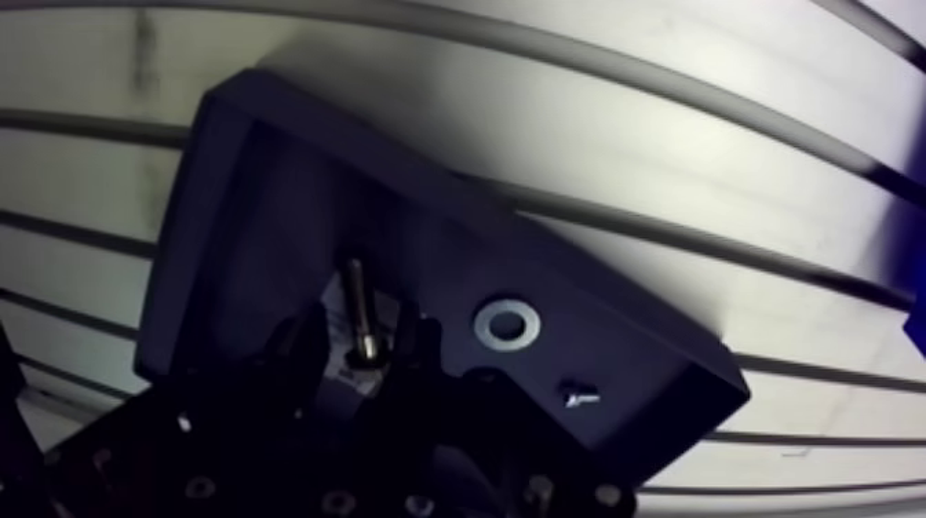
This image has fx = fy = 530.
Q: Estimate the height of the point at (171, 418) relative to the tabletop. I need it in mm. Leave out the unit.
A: 86
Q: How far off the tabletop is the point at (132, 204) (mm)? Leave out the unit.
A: 0
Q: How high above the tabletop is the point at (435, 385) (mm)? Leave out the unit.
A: 65
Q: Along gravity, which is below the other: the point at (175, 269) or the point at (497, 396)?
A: point at (175, 269)
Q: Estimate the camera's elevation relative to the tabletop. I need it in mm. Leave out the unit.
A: 154
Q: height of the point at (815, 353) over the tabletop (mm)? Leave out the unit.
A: 0
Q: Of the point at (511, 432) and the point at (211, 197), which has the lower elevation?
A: point at (211, 197)
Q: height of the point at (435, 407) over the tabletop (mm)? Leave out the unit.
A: 71
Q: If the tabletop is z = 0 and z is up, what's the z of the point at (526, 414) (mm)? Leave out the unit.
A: 76
